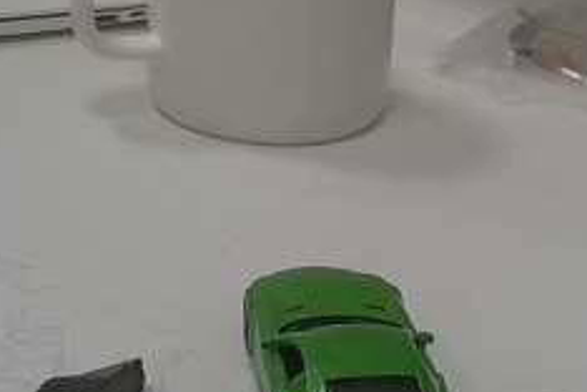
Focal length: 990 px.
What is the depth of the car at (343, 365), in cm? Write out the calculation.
Real size ≈ 3.7 cm
Opposite edges: (255, 367), (435, 364)
Size in pixels = √((435 − 255)² + (367 − 364)²) = 180 px
Distance = focal length × real size ÷ size in pixels = 990 × 3.7 ÷ 180 = 20.4 cm
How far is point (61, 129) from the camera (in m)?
0.35
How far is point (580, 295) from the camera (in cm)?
27.6
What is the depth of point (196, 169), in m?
0.33
